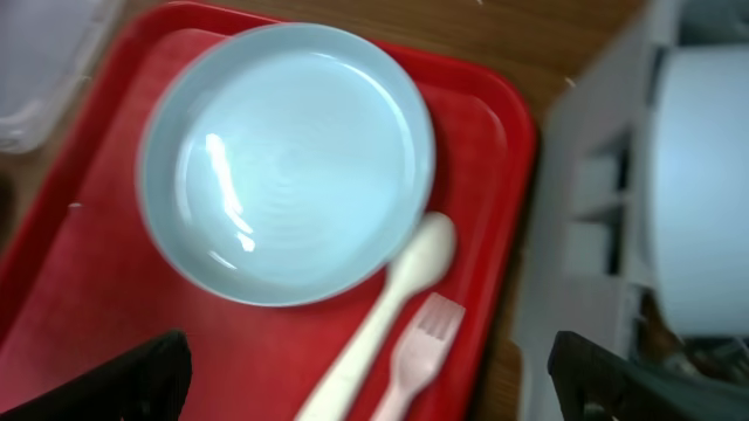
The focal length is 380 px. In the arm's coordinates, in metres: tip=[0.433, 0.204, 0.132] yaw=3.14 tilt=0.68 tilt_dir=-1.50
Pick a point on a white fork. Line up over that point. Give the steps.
White fork: at (425, 343)
Spot straight below the gripper: (384, 325)
Offset right in the picture ≈ 0.022 m
Offset up in the picture ≈ -0.009 m
Picture right, in the arm's axes = (cos(yaw), sin(yaw)) = (cos(3.14), sin(3.14)) = (-1.000, 0.002)
Picture up, in the arm's axes = (-sin(yaw), cos(yaw)) = (-0.002, -1.000)
Move = offset right × picture right + offset up × picture up = 0.022 × (-1.000, 0.002) + (-0.009) × (-0.002, -1.000) = (-0.022, 0.009) m
Target = tip + move = (0.433, 0.204) + (-0.022, 0.009) = (0.411, 0.213) m
Length of the move = √((-0.022)² + 0.009²) = 0.024 m
Lined up before the move (within 0.02 m)? 0.024 ≥ 0.02, so no
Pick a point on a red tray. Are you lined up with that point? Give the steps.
Red tray: at (95, 294)
Spot straight below the gripper: (384, 325)
Offset right in the picture ≈ -0.189 m
Offset up in the picture ≈ 0.017 m
Picture right, in the arm's axes = (cos(yaw), sin(yaw)) = (cos(3.14), sin(3.14)) = (-1.000, 0.002)
Picture up, in the arm's axes = (-sin(yaw), cos(yaw)) = (-0.002, -1.000)
Move = offset right × picture right + offset up × picture up = -0.189 × (-1.000, 0.002) + 0.017 × (-0.002, -1.000) = (0.189, -0.017) m
Target = tip + move = (0.433, 0.204) + (0.189, -0.017) = (0.622, 0.187) m
Length of the move = √(0.189² + (-0.017)²) = 0.190 m
Lined up (within 0.02 m)? 0.190 ≥ 0.02, so no
